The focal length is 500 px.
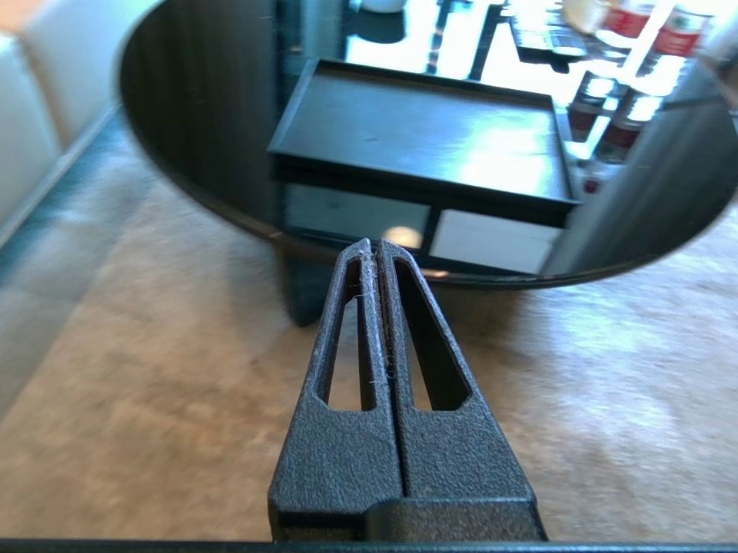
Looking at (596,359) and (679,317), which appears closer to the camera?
(596,359)

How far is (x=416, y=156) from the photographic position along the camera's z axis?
624mm

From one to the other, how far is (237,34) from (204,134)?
28.8cm

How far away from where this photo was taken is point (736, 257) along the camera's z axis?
1.25 meters

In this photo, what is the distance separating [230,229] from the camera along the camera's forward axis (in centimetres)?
109.2

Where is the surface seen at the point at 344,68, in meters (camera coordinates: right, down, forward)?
(-0.039, -0.307, 0.745)

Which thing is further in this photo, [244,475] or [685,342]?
[685,342]

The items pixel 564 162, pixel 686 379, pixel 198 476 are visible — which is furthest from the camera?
pixel 686 379

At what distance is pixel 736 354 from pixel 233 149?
1055mm

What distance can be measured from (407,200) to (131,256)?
0.71m

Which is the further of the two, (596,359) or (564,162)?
(596,359)

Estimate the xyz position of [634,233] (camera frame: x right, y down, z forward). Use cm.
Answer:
(29.2, -4.7, 57.9)

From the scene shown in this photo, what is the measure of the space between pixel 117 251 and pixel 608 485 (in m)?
1.02

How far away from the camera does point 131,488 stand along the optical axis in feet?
2.39

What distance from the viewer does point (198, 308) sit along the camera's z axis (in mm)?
961

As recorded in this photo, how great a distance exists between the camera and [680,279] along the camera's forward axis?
1.18 metres

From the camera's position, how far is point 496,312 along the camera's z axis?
1050 mm

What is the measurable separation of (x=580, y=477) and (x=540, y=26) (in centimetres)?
77.1

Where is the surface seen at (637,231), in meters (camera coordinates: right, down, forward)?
(0.296, -0.050, 0.581)

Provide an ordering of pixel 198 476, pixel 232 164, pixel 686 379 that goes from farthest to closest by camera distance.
1. pixel 686 379
2. pixel 198 476
3. pixel 232 164

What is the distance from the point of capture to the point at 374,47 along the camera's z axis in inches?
32.44

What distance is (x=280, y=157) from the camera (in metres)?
0.58

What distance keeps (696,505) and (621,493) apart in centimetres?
11.9
